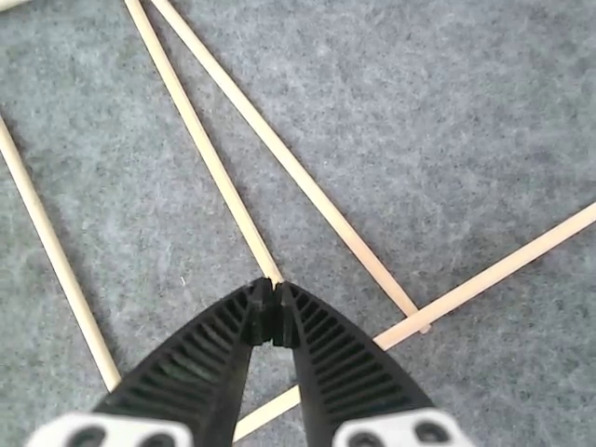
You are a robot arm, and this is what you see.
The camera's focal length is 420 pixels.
dist the point at (181, 37) to the chopstick at pixel (200, 149)? Round it.
Answer:
~2 inches
What distance is the chopstick at pixel (200, 149) from the camera at? Round it.
Answer:
~7 inches
Tell me the distance from the viewpoint to the point at (181, 37). Round it.
Answer:
~7 inches
Depth of the point at (377, 118) from the viewer? Round it.
Answer:
~7 inches
What's the range from the camera to the point at (231, 44)? Round it.
Answer:
~7 inches
Judge whether the point at (548, 51) lies more than 4 inches away from the camera. Return a boolean.
Answer:
true
distance camera the point at (572, 17)
Round it.
Answer:
~6 inches
Give me the depth of the point at (47, 366). Round it.
Answer:
~7 inches
